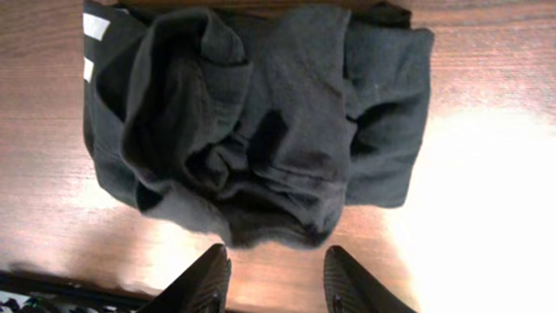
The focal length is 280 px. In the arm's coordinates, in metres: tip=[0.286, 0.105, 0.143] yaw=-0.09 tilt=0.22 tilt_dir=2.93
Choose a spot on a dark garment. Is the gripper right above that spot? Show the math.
Dark garment: pixel (255, 114)
Going straight down, the gripper lands at: (317, 127)
Offset right in the image ≈ -0.033 m
Offset up in the image ≈ 0.025 m
Image right, in the arm's axes = (cos(yaw), sin(yaw)) = (cos(-0.09), sin(-0.09)) = (0.996, -0.090)
Image up, in the arm's axes = (-sin(yaw), cos(yaw)) = (0.090, 0.996)
Move = offset right × image right + offset up × image up = -0.033 × (0.996, -0.090) + 0.025 × (0.090, 0.996) = (-0.031, 0.028) m
New position = tip + move = (0.286, 0.105) + (-0.031, 0.028) = (0.255, 0.133) m
Distance to move = √((-0.031)² + 0.028²) = 0.042 m
Lined up (within 0.02 m)? 0.042 ≥ 0.02, so no
